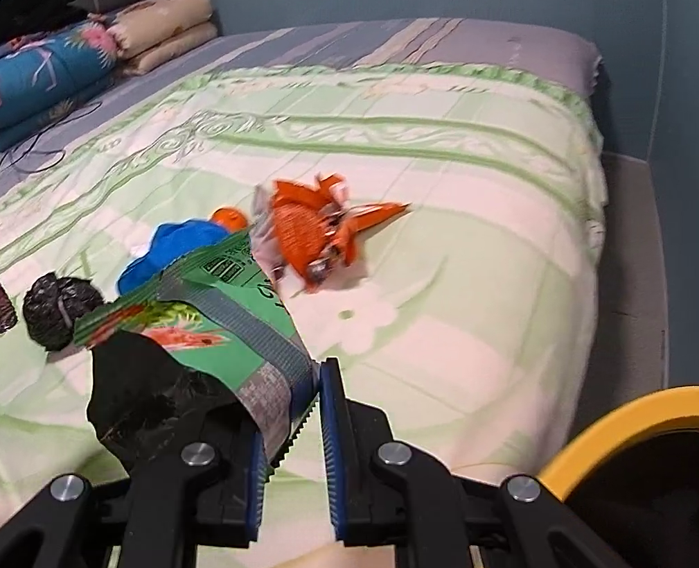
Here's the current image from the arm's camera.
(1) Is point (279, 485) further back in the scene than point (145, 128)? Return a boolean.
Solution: false
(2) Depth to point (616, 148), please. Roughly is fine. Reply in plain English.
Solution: In camera coordinates, point (616, 148) has a depth of 1408 millimetres.
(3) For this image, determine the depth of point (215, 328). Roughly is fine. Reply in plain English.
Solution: The camera sees point (215, 328) at a depth of 93 millimetres.
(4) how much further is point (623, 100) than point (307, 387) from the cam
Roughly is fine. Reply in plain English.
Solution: Point (623, 100) is farther from the camera than point (307, 387) by 1161 millimetres.
